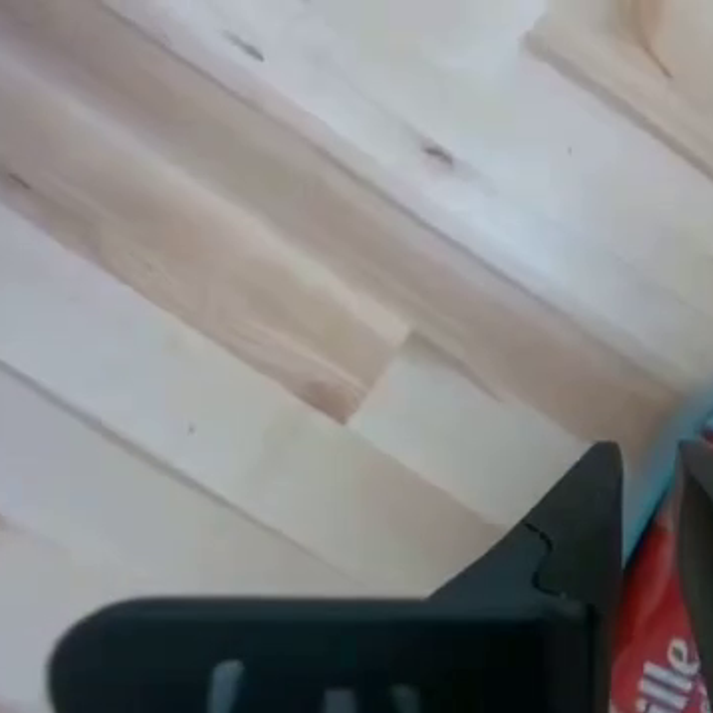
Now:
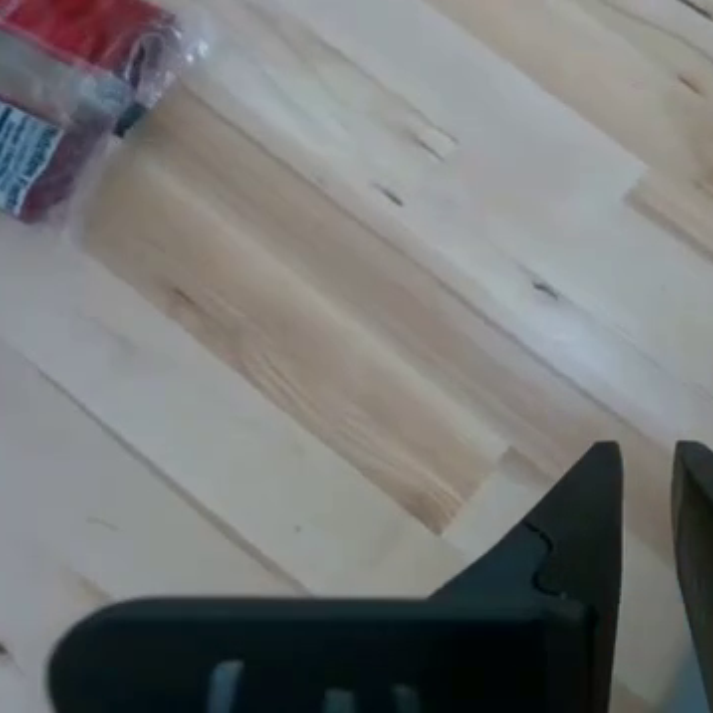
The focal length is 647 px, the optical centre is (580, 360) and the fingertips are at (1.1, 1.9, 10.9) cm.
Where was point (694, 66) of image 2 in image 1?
out of view
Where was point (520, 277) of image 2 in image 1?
[409, 141]
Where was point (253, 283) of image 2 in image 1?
[101, 162]
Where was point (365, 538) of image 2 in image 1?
[261, 434]
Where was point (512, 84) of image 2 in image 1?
out of view
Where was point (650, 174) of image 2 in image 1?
[552, 15]
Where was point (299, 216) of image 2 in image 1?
[143, 78]
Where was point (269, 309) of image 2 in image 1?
[125, 192]
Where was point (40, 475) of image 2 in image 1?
out of view
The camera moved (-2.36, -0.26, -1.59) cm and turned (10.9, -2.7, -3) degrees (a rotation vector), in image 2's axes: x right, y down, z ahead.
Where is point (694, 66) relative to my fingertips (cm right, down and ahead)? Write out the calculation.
Match in image 1: out of view, so can't triangulate
Estimated depth ≈ 29.5 cm
Right of the camera = (x - centre x) * depth / focal length = (694 - 580) * 29.5 / 647 = 5.2 cm
Down from the camera = (y - centre y) * depth / focal length = (66 - 360) * 29.5 / 647 = -13.4 cm
From the fingertips = (right, down, depth) - fingertips = (5.2, -13.4, 29.5) - (1.1, 1.9, 10.9) = (4.1, -15.3, 18.6) cm
Would the fingertips close on that exact spot? no
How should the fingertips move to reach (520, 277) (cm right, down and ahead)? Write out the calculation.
Match in image 1: (409, 141)
Lens distortion: small
With the camera's turn undone = (409, 141) rotated by (-10.9, 2.7, 3) degrees = (456, 266)
Disparity in x = 456 - 520 = -64 px
Pixels from centre = 456 - 580 = -124 px
Depth = (focal length * move right - pixels from centre * move ahead) / disparity = (647 * (-2.36) - (-124) * (-1.59)) / (-64) = (-1526.92 - 197.16) / (-64) = -1724.08 / (-64) = 26.9 cm
Right of the camera = (x - centre x) * depth / focal length = (520 - 580) * 26.9 / 647 = -2.5 cm
Down from the camera = (y - centre y) * depth / focal length = (277 - 360) * 26.9 / 647 = -3.5 cm
From the fingertips = (right, down, depth) - fingertips = (-2.5, -3.5, 26.9) - (1.1, 1.9, 10.9) = (-3.6, -5.4, 16.0) cm
Would the fingertips close on that exact spot? no
